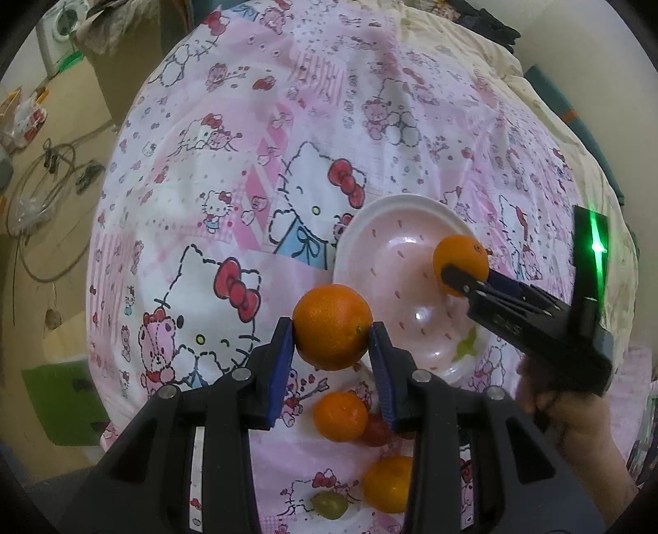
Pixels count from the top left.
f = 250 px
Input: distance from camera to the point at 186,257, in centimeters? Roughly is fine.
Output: 17 cm.
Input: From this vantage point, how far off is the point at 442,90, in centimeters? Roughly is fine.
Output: 38 cm.
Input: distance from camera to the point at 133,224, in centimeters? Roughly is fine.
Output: 18 cm.
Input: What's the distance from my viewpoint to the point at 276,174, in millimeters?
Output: 211 mm.
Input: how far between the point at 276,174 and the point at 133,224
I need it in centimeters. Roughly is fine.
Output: 14 cm.
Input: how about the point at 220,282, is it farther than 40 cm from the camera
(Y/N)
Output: N.
